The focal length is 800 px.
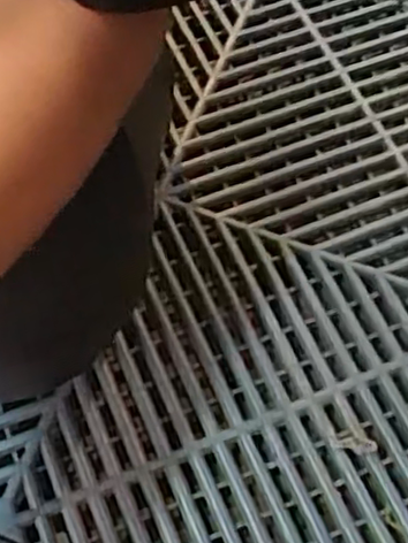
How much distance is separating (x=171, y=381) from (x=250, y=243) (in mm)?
91

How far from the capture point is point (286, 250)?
44.2 cm

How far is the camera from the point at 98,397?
0.40 metres

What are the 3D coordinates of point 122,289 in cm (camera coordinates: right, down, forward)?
(-3.6, 0.8, 35.4)

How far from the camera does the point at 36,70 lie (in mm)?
241

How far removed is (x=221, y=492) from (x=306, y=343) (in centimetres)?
8.9

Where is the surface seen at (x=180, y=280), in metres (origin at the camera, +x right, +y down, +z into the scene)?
(-0.013, 0.005, 0.433)

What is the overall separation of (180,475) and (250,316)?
0.09m

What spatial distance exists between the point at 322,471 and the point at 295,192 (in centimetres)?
16.0

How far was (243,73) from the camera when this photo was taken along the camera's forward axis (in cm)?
50.4

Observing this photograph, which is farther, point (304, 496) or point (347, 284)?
point (347, 284)

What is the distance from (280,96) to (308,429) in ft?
0.69

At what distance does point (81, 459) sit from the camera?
0.39 meters

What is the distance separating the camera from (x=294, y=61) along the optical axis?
51.2 centimetres

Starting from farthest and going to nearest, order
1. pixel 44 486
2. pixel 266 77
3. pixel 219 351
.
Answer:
pixel 266 77
pixel 219 351
pixel 44 486

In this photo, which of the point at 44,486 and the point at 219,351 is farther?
the point at 219,351

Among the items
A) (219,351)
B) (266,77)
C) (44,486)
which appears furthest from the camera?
(266,77)

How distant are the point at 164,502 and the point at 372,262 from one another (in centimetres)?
17.3

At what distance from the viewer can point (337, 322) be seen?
429mm

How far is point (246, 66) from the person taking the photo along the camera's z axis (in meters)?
0.51

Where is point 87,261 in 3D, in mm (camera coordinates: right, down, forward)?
(-53, -4, 356)

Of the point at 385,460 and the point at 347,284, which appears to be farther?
the point at 347,284

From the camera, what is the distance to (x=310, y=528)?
1.251ft
